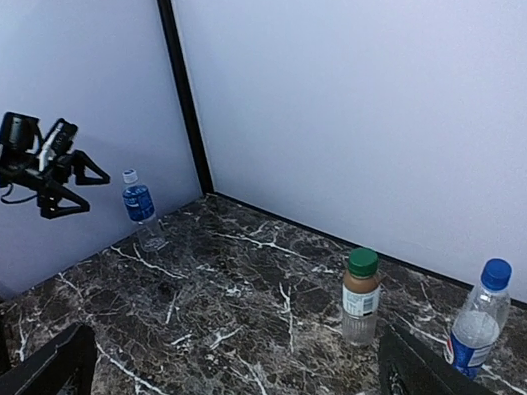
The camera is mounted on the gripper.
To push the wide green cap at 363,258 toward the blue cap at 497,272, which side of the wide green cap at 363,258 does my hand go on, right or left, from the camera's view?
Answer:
left
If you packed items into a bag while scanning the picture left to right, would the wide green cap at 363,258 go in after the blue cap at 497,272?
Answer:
no
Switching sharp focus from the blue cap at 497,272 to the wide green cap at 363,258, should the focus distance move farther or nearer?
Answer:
farther
